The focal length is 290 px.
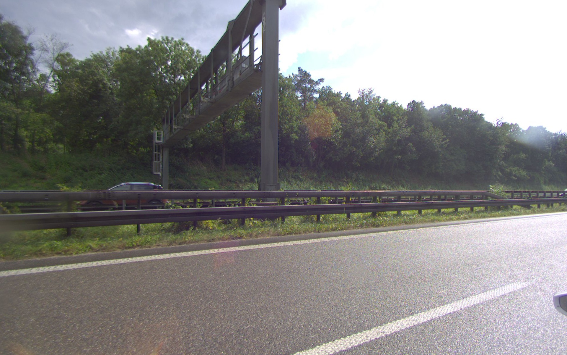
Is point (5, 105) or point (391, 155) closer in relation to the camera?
point (5, 105)

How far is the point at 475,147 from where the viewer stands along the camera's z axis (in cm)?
6256

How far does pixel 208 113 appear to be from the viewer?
16.3m

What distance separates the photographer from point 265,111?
962 centimetres

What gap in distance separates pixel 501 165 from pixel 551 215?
235 feet

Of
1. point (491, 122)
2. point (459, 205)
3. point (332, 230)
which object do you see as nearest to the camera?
point (332, 230)

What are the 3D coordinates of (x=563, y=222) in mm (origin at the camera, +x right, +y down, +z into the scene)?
(10372, 1536, 10874)

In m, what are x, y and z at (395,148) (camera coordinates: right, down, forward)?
(20.45, -5.58, 54.09)

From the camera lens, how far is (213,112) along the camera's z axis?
1589 cm

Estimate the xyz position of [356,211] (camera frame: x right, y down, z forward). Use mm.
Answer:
(2919, 1243, 11903)

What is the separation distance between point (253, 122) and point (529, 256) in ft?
127

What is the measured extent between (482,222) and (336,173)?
117 feet

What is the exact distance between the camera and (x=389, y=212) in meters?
11.1

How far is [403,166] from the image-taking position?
192 ft

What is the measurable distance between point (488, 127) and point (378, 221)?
7157 cm

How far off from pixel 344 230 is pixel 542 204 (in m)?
16.1

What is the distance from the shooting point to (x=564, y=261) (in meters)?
5.57

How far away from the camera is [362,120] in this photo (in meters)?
50.7

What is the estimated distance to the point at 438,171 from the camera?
57073 mm

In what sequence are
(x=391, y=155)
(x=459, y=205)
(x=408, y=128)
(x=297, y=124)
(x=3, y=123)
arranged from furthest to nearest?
(x=408, y=128), (x=391, y=155), (x=297, y=124), (x=3, y=123), (x=459, y=205)

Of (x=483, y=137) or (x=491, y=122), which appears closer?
(x=483, y=137)

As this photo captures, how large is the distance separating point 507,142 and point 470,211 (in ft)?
278
